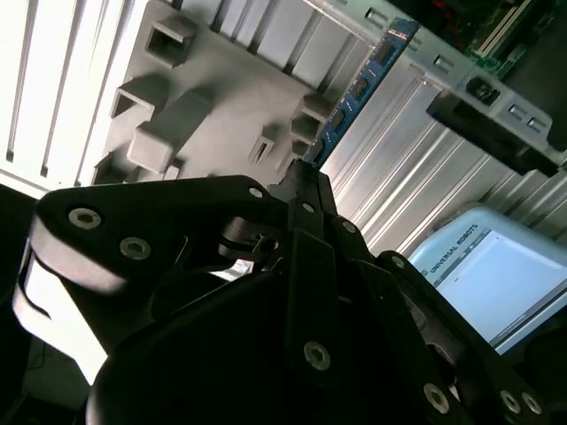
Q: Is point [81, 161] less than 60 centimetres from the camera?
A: Yes
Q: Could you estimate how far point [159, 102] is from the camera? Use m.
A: Somewhere near 0.339 metres.
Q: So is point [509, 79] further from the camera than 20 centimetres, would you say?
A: Yes
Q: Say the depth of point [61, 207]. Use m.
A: Around 0.074 metres.
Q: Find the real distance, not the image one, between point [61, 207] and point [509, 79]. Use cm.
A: About 38.3 centimetres.
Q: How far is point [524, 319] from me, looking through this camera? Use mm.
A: It's 501 millimetres away.
